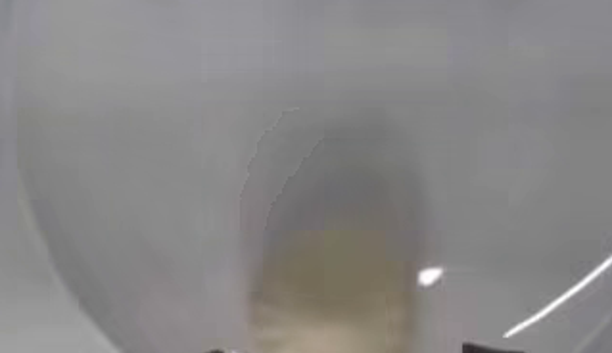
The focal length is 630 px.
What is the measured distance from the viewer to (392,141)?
31.6cm

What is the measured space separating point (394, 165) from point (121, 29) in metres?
0.145

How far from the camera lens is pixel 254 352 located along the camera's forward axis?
31.0 centimetres

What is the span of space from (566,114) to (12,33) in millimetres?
262

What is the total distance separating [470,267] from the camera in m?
0.316

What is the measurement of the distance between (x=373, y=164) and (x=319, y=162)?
27 millimetres

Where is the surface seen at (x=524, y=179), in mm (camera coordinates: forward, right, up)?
(315, 110, -2)

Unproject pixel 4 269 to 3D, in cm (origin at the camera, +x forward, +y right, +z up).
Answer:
(31.6, -15.0, -4.7)

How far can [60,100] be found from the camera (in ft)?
0.981

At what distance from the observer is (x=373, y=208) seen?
31.6 cm

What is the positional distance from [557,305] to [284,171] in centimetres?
15.3

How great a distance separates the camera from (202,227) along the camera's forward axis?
314 mm

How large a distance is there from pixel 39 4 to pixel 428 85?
0.184 metres

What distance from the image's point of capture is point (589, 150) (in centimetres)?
31.0

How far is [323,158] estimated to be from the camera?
0.315 metres

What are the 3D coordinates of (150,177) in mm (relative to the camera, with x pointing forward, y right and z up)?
(311, -75, -1)

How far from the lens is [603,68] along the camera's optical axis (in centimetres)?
30.7

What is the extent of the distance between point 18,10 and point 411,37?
18.0cm
